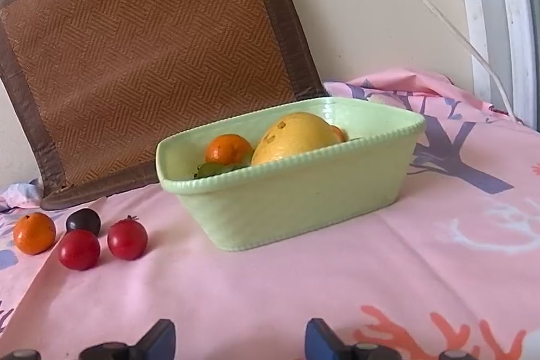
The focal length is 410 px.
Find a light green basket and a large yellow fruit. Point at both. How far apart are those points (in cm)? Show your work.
Light green basket: pixel (267, 203), depth: about 22.8 cm
Large yellow fruit: pixel (300, 132), depth: about 24.0 cm
Difference across the image: about 4.9 cm
Depth difference = 24.0 - 22.8 = 1.2 cm
Distance = sqrt(difference across the image^2 + depth difference^2) = sqrt(4.9^2 + 1.2^2) = 5.0 cm
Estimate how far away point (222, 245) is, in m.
0.251
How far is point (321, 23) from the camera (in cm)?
47.0
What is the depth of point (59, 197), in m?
0.463
